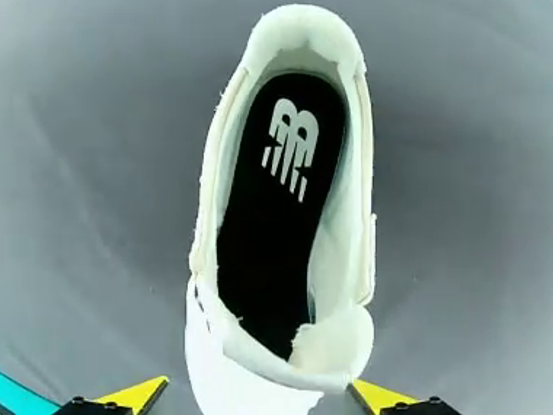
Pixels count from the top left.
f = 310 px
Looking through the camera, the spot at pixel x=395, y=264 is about 8.7 inches away.
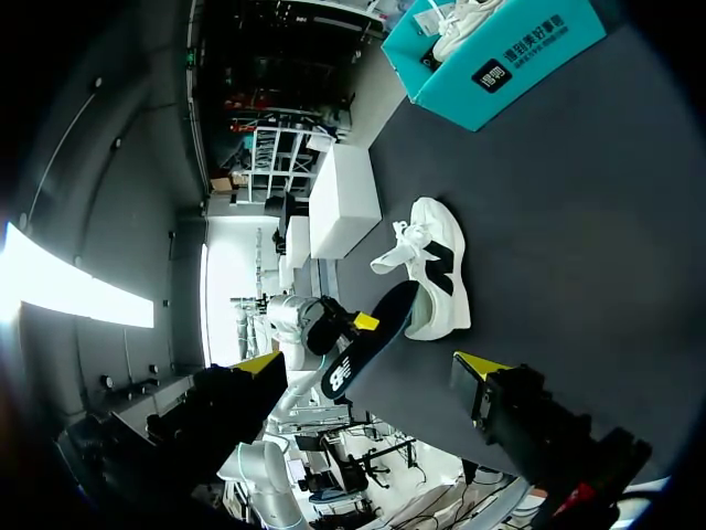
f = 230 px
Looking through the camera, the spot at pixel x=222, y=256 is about 162.3 inches away.
